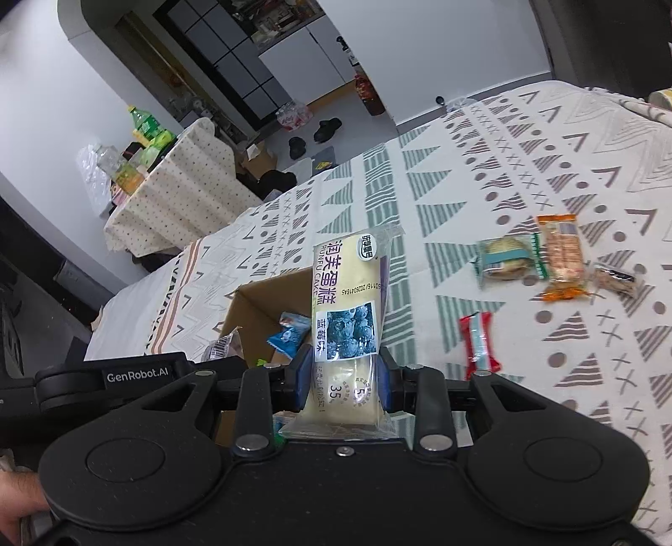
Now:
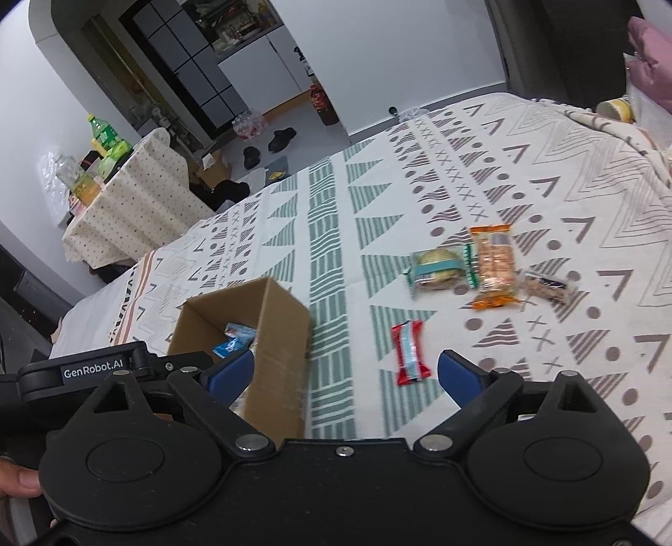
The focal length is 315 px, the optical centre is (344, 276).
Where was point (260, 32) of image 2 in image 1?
[299, 23]
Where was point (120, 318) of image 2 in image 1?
[164, 307]
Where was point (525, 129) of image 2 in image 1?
[583, 117]
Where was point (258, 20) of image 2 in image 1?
[296, 12]
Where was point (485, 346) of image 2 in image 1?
[556, 340]
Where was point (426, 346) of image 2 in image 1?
[496, 339]
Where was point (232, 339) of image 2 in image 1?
[287, 329]
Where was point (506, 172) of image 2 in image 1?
[568, 161]
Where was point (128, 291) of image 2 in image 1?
[173, 279]
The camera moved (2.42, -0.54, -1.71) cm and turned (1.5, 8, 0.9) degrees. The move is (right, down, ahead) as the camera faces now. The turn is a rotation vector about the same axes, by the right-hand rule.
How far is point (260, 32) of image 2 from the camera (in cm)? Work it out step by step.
Match in image 1: (299, 23)
Lens distortion: too large to triangulate
Depth by eye ≈ 195.6 cm
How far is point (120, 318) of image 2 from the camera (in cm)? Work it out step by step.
Match in image 1: (164, 307)
Lens distortion: too large to triangulate
Depth by eye ≈ 70.1 cm
